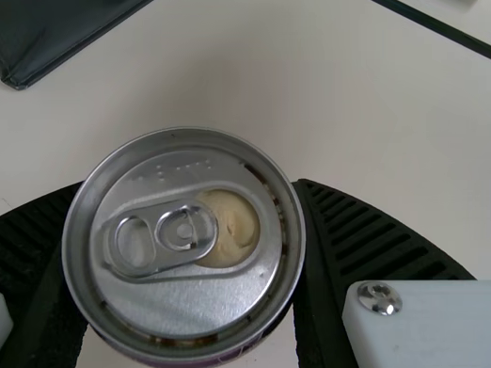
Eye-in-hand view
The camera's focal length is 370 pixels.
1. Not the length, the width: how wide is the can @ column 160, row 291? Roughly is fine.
2 in
